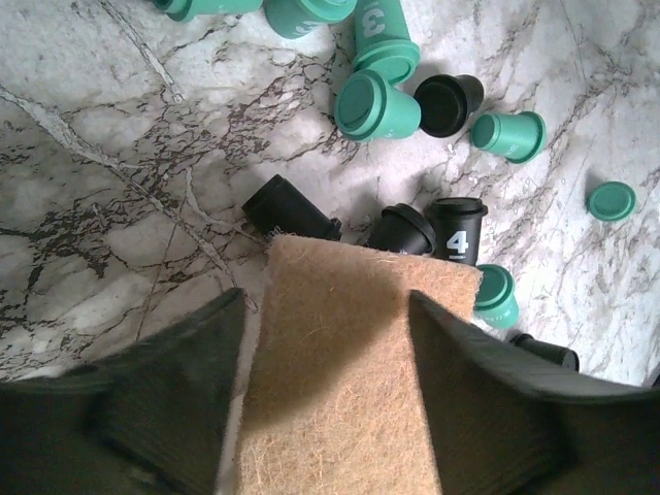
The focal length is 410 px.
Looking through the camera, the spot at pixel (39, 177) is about 153 mm away.
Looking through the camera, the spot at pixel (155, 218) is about 176 mm away.
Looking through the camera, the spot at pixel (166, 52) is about 176 mm away.
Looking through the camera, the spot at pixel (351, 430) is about 142 mm away.
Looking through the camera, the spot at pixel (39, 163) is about 153 mm away.
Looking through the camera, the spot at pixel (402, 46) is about 205 mm away.
